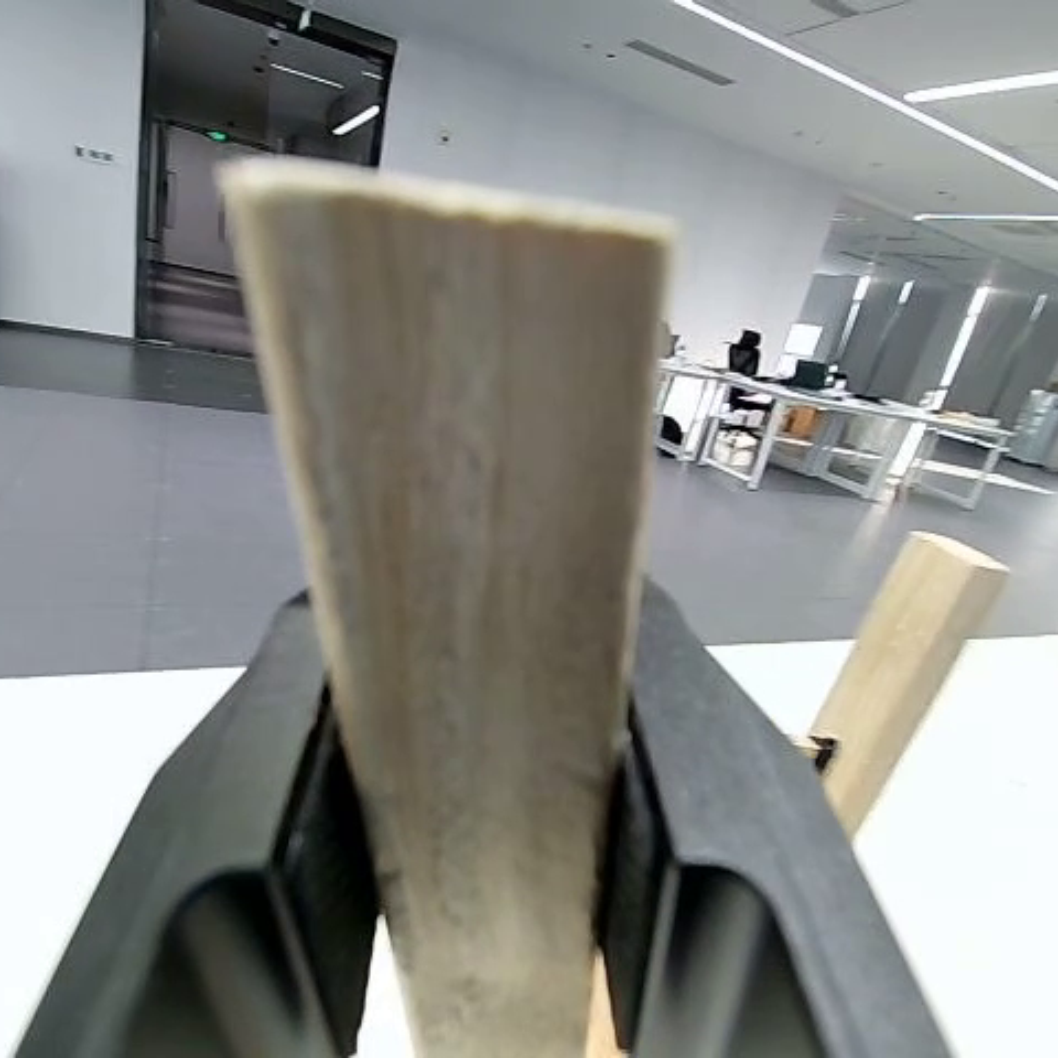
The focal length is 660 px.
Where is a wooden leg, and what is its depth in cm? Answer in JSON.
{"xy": [457, 336], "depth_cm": 5.1}
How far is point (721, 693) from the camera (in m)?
0.064
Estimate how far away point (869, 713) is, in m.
0.206
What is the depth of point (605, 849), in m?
0.065
